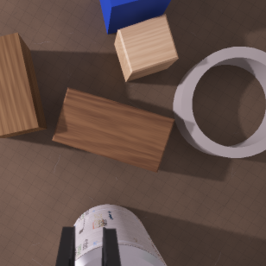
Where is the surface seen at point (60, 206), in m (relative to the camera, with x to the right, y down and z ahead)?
(-0.071, 0.073, 0.264)

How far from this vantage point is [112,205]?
261mm

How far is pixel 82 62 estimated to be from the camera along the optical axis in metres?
0.269

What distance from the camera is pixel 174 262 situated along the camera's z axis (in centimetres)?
28.0

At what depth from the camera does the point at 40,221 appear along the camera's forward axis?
0.260m

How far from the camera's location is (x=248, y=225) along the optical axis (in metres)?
0.291

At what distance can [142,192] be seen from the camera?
276 mm

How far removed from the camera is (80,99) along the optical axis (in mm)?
235

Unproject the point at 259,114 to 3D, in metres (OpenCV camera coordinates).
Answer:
(0.114, -0.016, 0.293)

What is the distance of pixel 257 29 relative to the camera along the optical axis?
0.294 m

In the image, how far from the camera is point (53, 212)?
0.862 ft
